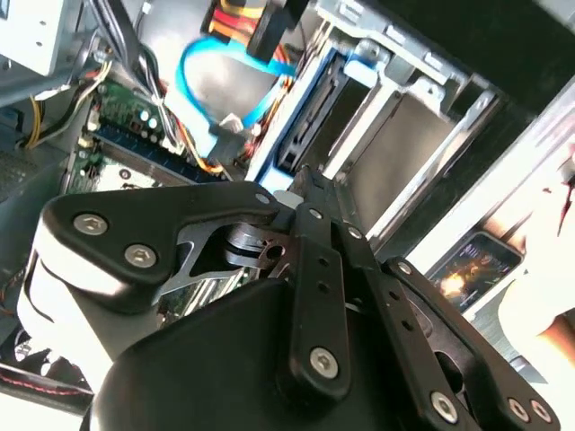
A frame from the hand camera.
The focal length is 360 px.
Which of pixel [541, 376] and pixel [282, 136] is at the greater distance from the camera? Pixel [541, 376]
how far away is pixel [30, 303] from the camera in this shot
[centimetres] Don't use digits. Eight centimetres
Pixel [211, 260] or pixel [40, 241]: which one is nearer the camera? Pixel [40, 241]
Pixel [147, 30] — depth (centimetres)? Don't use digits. Thirty-one centimetres
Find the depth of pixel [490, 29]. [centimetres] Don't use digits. Fifteen centimetres
